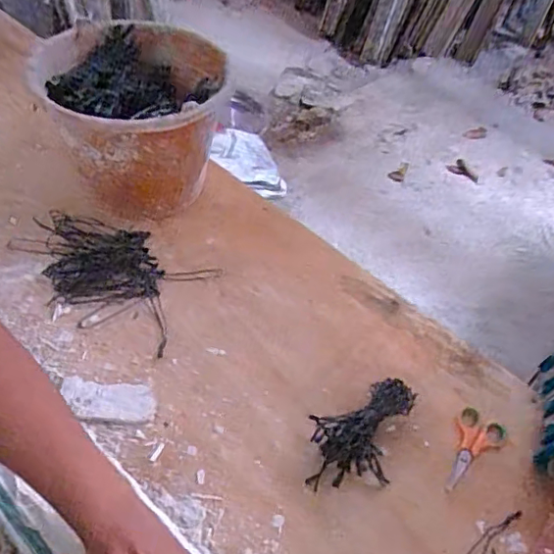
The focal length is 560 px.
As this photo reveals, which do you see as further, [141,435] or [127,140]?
[127,140]

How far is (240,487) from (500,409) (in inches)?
13.52

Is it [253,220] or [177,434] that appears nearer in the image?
[177,434]

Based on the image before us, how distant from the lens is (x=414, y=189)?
2.30 meters

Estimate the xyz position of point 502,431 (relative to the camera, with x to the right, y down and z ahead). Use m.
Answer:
(0.277, 0.191, 0.672)

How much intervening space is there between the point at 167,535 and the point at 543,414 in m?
0.49

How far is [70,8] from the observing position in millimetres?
1298

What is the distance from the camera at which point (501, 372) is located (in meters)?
0.74

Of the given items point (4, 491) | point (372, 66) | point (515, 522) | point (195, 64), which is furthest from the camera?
point (372, 66)

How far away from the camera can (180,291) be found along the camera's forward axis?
77.8 cm

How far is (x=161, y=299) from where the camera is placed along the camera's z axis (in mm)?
760

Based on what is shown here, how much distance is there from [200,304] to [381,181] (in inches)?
65.06

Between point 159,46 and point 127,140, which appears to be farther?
point 159,46

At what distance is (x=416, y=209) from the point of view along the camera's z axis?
85.79 inches

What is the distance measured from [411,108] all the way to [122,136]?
7.327 feet

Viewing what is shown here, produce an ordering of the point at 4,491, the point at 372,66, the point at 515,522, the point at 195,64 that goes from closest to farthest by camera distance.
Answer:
the point at 4,491
the point at 515,522
the point at 195,64
the point at 372,66

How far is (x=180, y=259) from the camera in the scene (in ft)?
2.68

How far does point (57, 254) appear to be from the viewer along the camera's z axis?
78.5cm

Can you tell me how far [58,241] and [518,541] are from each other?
27.48 inches

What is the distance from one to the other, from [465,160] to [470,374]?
197.2cm

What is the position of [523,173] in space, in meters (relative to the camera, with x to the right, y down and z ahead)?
(1.051, -0.438, 2.432)

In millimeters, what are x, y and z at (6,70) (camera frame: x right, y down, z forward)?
(-470, -356, 1003)

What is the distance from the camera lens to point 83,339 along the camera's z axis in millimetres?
705
